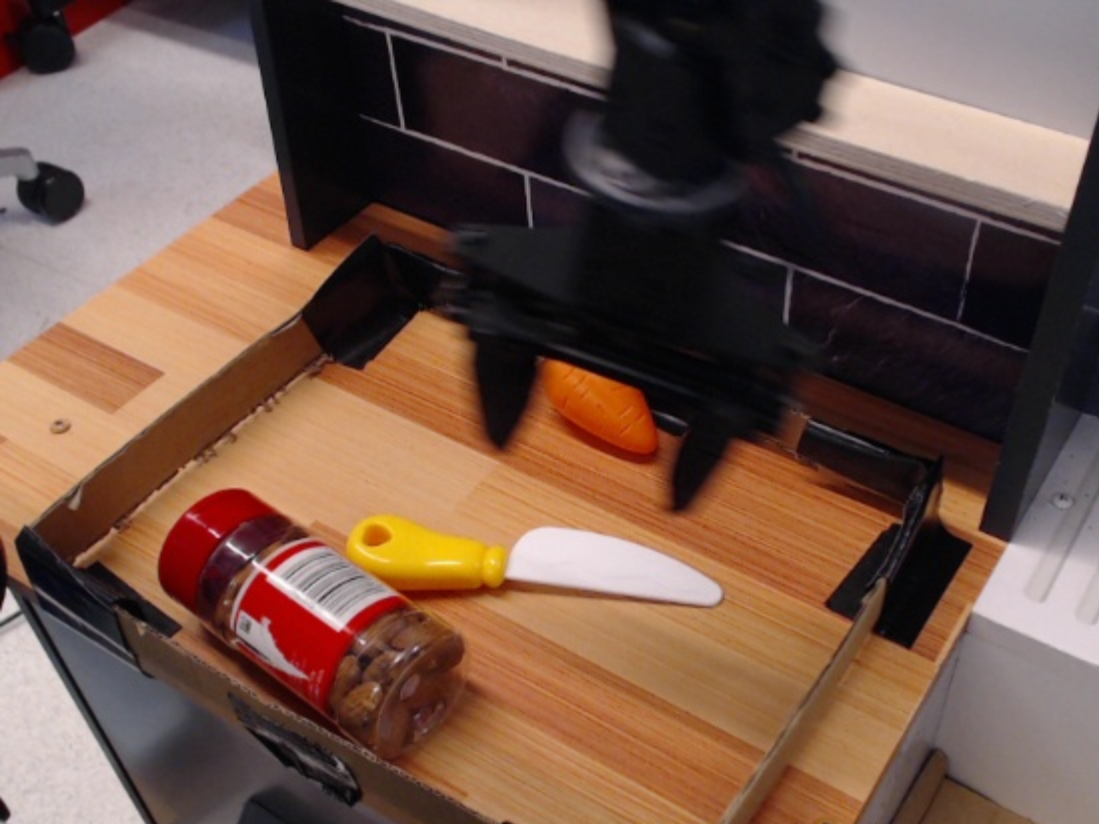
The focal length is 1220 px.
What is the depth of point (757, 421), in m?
0.33
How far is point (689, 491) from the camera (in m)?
0.35
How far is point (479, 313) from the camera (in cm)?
32.5
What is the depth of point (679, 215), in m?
0.27
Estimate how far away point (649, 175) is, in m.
0.27
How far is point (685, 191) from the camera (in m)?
0.27
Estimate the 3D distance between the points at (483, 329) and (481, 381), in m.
0.02
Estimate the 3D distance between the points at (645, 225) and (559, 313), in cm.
5.6
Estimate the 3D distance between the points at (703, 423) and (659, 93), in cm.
9.6
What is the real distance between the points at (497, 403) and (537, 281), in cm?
4.5
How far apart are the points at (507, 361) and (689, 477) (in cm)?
6.1
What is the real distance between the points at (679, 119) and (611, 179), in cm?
2.4
